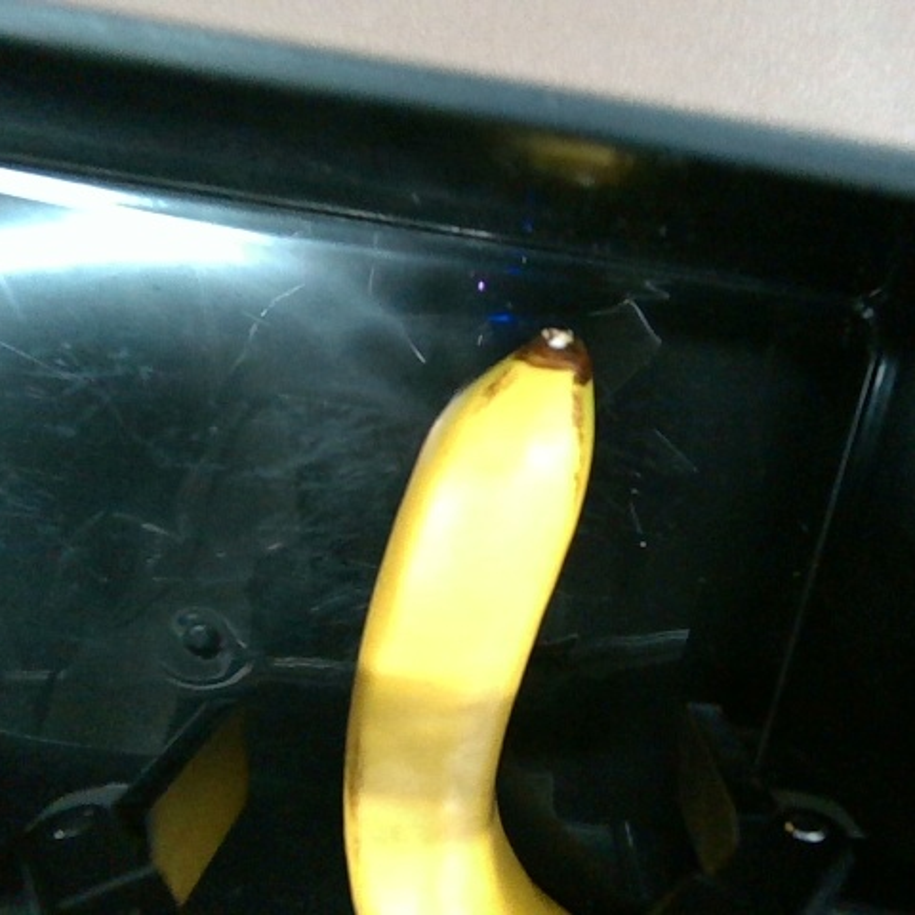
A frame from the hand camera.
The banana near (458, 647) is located 33 mm from the end effector's fingertips.
